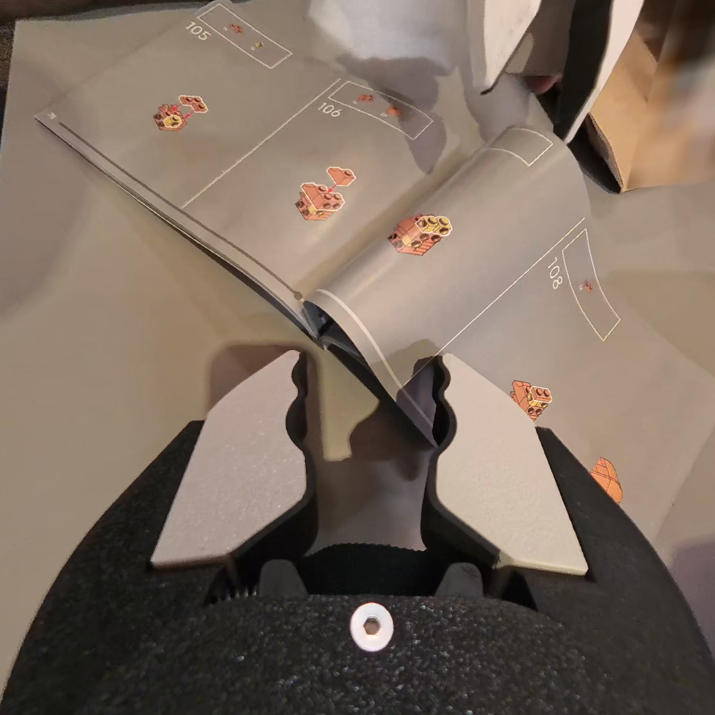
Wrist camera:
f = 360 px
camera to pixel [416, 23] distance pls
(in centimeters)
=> That's 23.7 cm.
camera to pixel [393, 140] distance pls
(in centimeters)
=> That's 20.8 cm.
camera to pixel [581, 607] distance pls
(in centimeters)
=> That's 5.3 cm.
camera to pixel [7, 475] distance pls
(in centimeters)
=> That's 14.4 cm.
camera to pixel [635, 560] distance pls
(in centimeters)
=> That's 5.9 cm.
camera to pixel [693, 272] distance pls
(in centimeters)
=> That's 20.2 cm.
